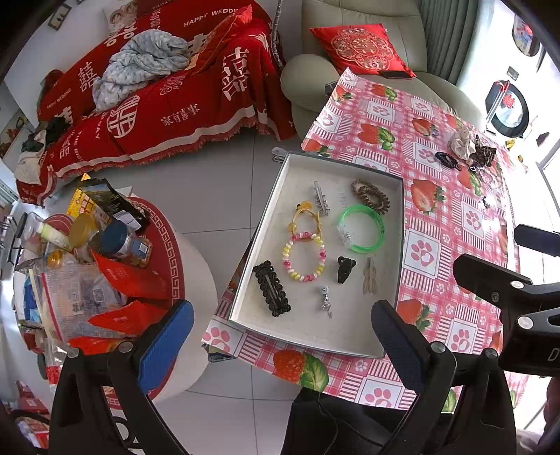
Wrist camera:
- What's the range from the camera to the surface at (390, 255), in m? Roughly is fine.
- 0.30 m
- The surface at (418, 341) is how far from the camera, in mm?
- 70 mm
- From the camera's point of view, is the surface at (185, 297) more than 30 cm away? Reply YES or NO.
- YES
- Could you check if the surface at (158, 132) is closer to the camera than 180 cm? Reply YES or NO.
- YES
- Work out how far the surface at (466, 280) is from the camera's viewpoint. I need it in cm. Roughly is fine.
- 9 cm
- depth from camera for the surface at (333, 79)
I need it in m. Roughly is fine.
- 0.63 m
